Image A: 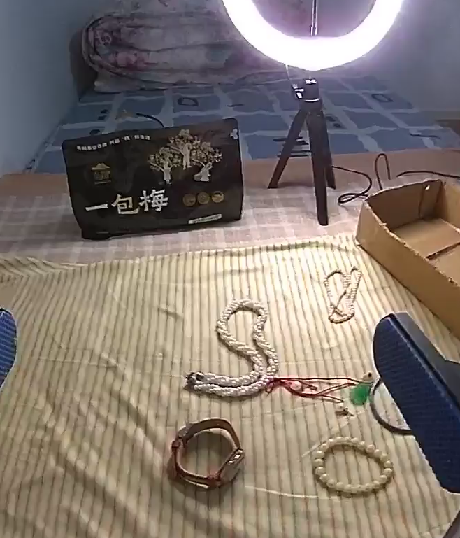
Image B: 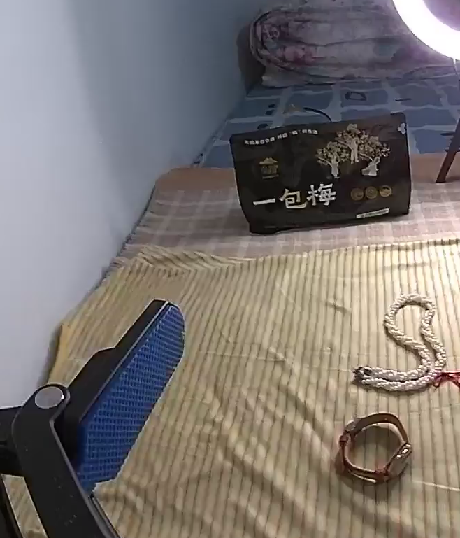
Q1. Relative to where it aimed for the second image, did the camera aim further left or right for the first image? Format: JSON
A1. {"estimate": "right"}

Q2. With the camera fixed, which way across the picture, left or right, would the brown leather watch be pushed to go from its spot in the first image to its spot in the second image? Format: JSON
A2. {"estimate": "right"}

